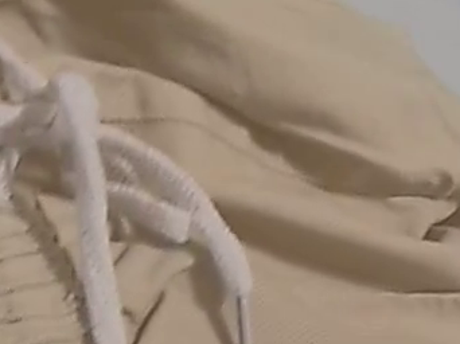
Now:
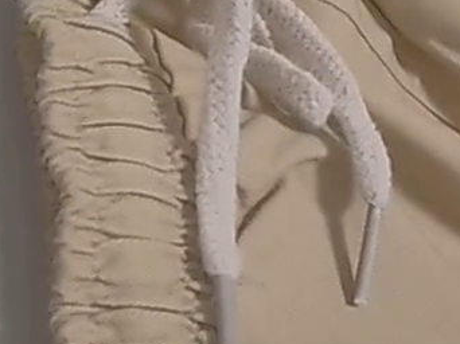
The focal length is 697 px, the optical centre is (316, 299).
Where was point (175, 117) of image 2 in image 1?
[64, 266]
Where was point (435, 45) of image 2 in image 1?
[286, 125]
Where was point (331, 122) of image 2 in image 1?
[191, 237]
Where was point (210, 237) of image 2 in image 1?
out of view
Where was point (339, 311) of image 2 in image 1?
out of view
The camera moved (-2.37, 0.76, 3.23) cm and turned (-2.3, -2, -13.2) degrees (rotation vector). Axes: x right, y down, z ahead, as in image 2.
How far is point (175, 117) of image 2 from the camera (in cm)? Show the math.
Match in image 1: (64, 266)
Lens distortion: too large to triangulate
Depth by eye ~ 12.8 cm
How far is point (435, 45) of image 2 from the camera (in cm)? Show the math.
Match in image 1: (286, 125)
Lens distortion: too large to triangulate
Depth by eye ~ 20.2 cm
